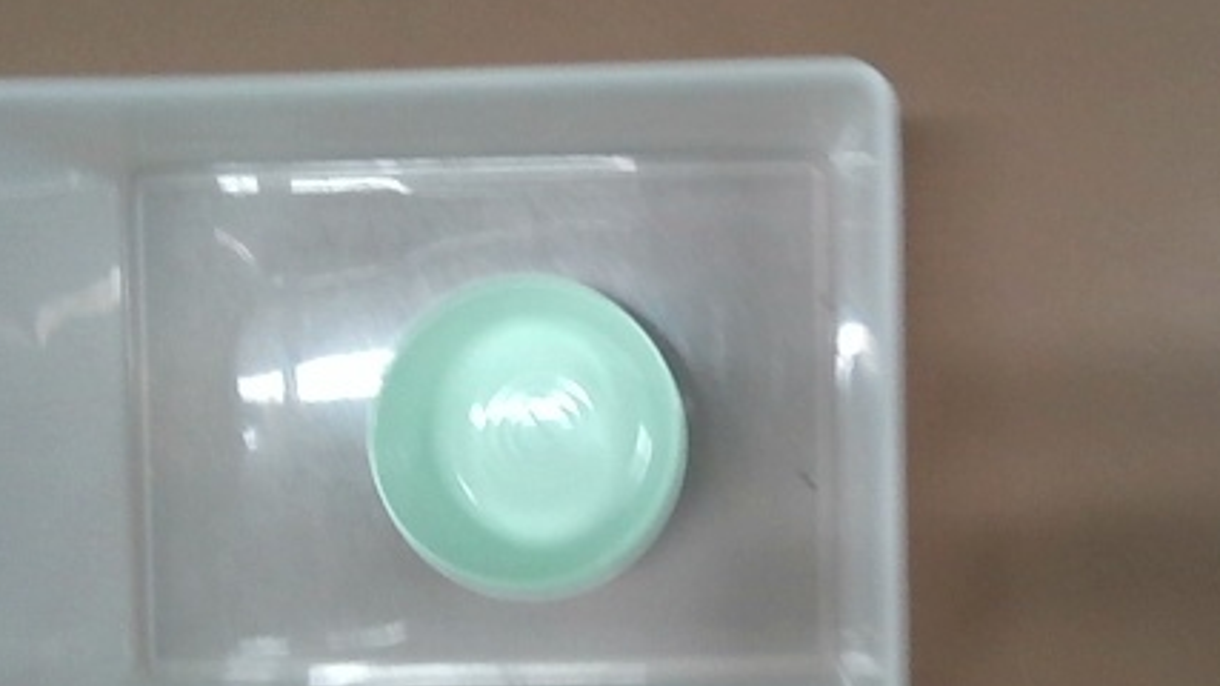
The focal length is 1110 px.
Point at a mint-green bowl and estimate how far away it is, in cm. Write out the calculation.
Position in the image: (527, 415)
Edges: (527, 275), (527, 598)
Apparent size = 598 − 275 = 323 px
Real size ≈ 13.2 cm
Distance = focal length × real size / apparent size = 1110 × 13.2 / 323 = 45.4 cm
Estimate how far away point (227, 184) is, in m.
0.462
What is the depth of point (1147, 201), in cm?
46.1
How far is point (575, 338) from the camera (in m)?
0.464
